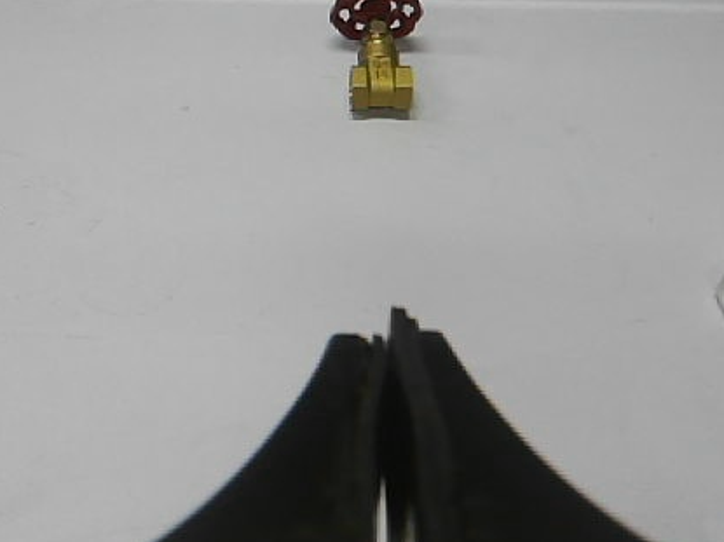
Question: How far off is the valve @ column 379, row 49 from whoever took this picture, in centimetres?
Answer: The estimated depth of the valve @ column 379, row 49 from the camera is 46.3 cm.

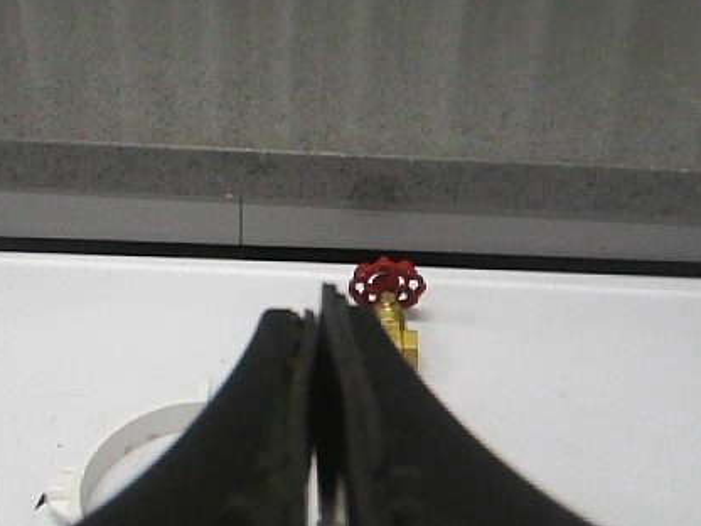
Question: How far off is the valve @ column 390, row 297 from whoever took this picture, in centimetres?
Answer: The estimated depth of the valve @ column 390, row 297 from the camera is 56.3 cm.

